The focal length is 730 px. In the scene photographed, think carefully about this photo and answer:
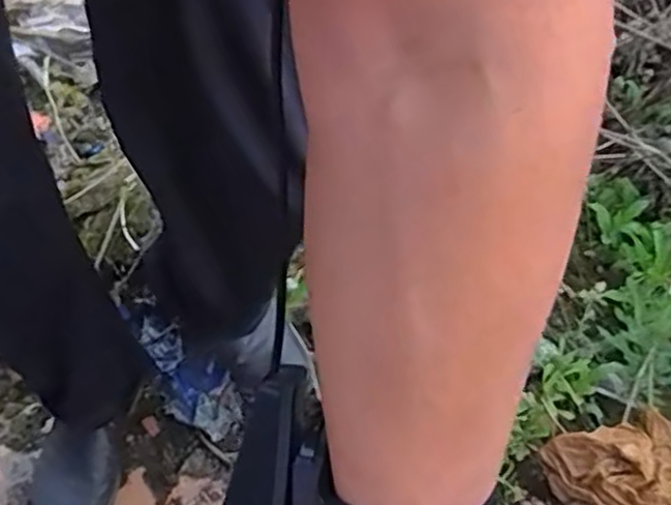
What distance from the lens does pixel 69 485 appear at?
35.16 inches

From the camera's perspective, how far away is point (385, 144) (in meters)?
0.193

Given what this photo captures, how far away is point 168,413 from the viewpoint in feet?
3.208

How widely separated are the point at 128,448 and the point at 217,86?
2.156 ft

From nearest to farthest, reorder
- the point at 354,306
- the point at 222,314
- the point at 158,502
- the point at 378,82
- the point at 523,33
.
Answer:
1. the point at 523,33
2. the point at 378,82
3. the point at 354,306
4. the point at 222,314
5. the point at 158,502

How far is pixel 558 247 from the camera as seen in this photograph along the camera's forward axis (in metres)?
0.206

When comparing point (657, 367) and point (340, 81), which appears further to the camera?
point (657, 367)

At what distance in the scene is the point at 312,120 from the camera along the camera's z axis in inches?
8.35

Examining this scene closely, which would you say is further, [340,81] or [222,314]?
[222,314]

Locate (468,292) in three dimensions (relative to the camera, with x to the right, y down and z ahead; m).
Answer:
(0.036, 0.011, 0.200)

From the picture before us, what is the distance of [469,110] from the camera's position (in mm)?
179

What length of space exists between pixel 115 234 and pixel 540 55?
3.080 feet

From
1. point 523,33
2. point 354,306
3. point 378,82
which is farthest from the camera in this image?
point 354,306

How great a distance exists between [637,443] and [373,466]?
716 millimetres

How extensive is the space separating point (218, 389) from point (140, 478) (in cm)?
15.2

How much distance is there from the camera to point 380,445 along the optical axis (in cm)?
22.5

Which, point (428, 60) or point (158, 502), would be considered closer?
point (428, 60)

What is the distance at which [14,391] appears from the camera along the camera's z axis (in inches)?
39.57

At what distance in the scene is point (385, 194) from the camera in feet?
0.647

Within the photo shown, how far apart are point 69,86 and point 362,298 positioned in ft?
3.965

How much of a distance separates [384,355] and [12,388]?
3.068 ft

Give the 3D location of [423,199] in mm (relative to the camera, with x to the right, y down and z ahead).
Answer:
(23, -14, 193)

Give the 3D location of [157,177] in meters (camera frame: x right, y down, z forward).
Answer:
(-0.129, -0.054, 0.533)
